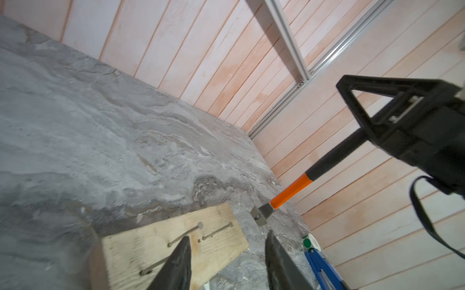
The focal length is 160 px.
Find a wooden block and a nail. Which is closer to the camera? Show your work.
Wooden block: pixel (128, 251), depth: about 15.4 cm
Nail: pixel (199, 226), depth: about 22.7 cm
Depths: 15.4 < 22.7
Closer: wooden block
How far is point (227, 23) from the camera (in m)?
0.457
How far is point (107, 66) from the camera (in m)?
0.382
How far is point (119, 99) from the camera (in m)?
0.336
